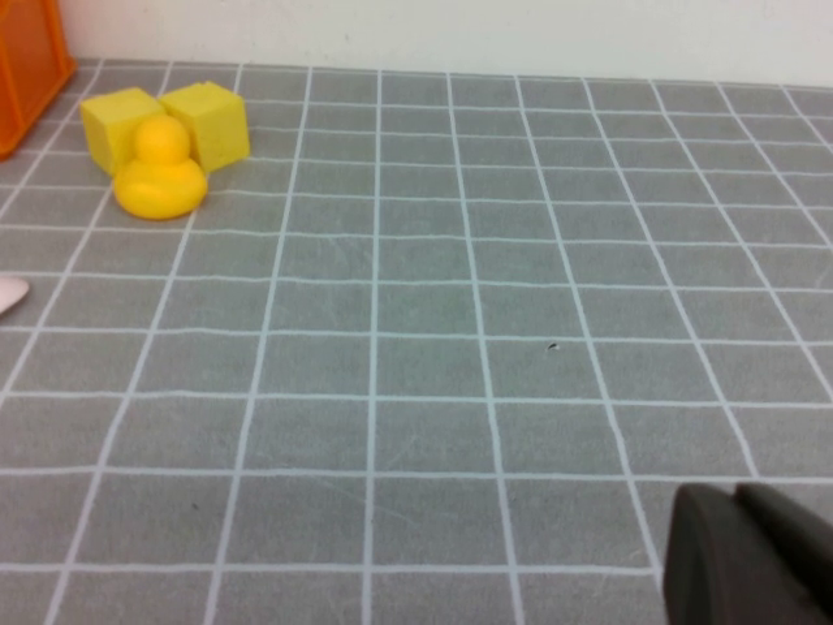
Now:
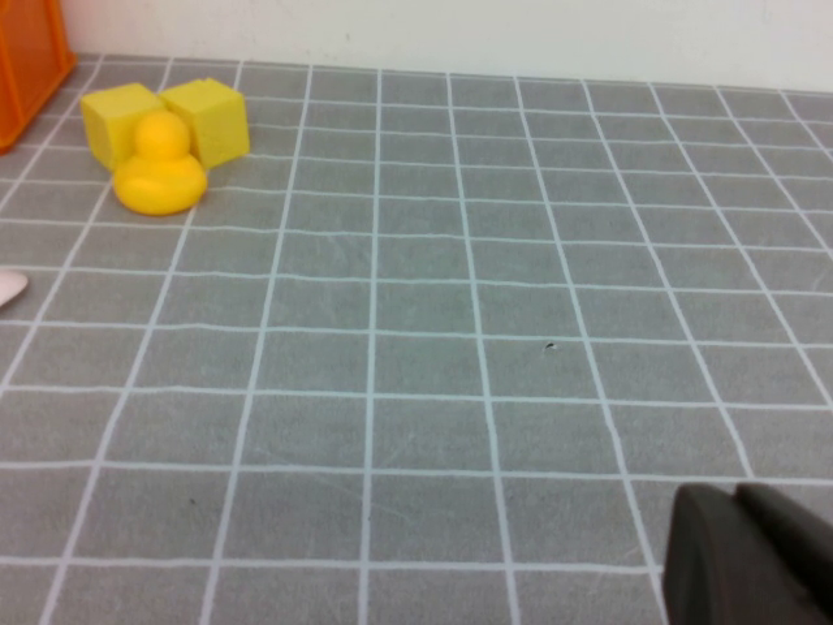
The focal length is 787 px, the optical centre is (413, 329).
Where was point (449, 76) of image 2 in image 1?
[450, 75]
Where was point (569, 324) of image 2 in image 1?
[571, 324]
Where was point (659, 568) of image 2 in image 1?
[661, 569]
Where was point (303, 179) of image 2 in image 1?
[304, 181]
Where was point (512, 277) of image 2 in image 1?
[513, 278]
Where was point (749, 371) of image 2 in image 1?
[753, 370]
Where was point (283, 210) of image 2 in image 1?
[283, 213]
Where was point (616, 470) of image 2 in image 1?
[620, 471]
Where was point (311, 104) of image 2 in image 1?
[311, 106]
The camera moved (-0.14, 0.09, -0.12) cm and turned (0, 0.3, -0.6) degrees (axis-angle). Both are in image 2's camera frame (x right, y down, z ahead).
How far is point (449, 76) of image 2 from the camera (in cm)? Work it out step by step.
In image 1: (450, 75)
Lens distortion: small
With the camera's turn undone = (450, 75) rotated by (0, -0.3, 0.6) degrees = (449, 75)
Parallax in y = 75 - 76 = -1 px, too small to triangulate
Depth by eye ≈ 57.1 cm
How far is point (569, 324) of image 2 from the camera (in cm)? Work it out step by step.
In image 1: (571, 324)
Lens distortion: small
With the camera's turn undone = (571, 324) rotated by (0, -0.3, 0.6) degrees = (567, 326)
Parallax in x = 567 - 569 = -2 px, too small to triangulate
Depth by eye ≈ 37.6 cm
